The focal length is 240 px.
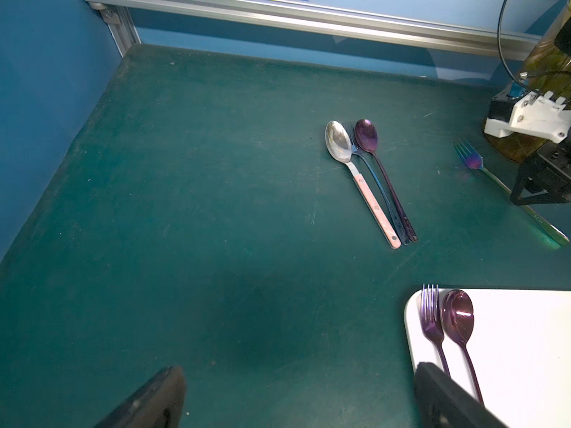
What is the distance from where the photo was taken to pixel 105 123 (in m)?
0.384

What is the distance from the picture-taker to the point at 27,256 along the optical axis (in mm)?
277

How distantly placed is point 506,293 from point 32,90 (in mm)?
651

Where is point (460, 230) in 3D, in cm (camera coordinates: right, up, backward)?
(24.1, -2.2, -31.4)

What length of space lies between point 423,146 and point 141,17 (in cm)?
54.8

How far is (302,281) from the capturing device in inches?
10.70

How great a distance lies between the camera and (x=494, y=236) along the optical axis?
312 millimetres

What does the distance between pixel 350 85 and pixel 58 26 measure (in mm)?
460

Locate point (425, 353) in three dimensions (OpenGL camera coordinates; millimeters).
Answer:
(147, -137, -234)

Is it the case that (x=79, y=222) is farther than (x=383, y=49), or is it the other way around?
(x=383, y=49)

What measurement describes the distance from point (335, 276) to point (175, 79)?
0.421 metres

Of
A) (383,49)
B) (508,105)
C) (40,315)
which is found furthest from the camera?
(383,49)

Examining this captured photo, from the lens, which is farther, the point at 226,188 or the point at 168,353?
the point at 226,188

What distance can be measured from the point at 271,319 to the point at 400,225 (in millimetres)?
202

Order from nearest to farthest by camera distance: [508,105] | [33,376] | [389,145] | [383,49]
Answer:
[33,376] < [508,105] < [389,145] < [383,49]

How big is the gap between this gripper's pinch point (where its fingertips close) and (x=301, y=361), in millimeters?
162

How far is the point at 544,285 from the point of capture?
28.0 cm

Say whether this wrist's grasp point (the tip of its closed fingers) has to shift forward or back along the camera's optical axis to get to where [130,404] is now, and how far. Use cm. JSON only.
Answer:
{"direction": "back", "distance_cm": 2.1}

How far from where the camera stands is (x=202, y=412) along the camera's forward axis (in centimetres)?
20.9

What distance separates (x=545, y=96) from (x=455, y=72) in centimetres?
25.7

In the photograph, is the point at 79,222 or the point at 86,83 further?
the point at 86,83

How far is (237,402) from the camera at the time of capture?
0.700 ft

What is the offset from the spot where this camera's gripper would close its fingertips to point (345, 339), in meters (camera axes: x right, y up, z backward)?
(0.057, -0.068, -0.150)

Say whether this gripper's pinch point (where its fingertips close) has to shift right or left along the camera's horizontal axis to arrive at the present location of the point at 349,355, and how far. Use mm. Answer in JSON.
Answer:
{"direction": "right", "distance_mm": 60}

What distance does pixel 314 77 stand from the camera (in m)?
0.474

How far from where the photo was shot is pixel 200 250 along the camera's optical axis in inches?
11.27

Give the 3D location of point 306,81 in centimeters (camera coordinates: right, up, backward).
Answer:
(4.2, 23.5, -46.8)
